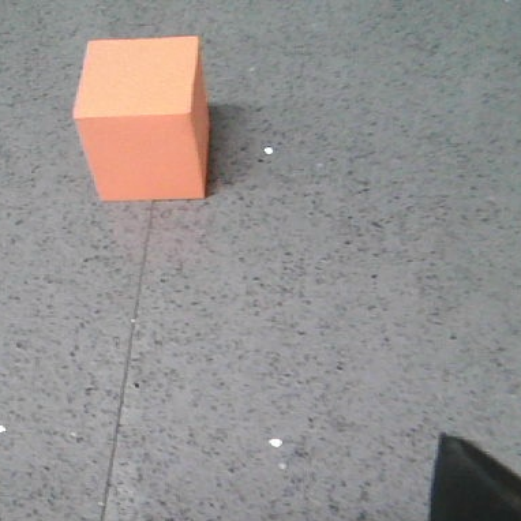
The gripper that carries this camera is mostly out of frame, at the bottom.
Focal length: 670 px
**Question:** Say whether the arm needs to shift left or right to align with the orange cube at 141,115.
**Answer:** Left.

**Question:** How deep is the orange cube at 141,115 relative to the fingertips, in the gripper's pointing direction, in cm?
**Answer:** 24.5 centimetres.

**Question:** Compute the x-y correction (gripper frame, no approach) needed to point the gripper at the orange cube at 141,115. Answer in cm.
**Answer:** Left 3.5 centimetres; up 4.5 centimetres.

